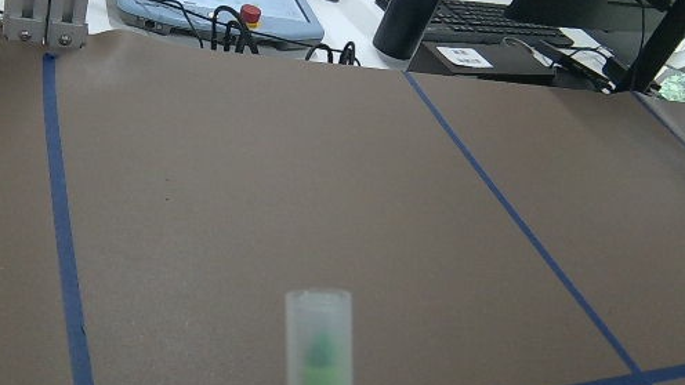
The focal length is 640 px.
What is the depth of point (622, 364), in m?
0.478
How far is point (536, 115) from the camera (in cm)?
77.2
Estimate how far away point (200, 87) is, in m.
0.589
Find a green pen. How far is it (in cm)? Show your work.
Pixel: (318, 312)
Edges: (288, 379), (352, 378)
Span in pixels = sqrt((352 - 288)^2 + (379 - 378)^2) = 64 px
True span ≈ 1.5 cm
Distance from the camera = focal length * true span / span in pixels = 640 * 1.5 / 64 = 15.0 cm
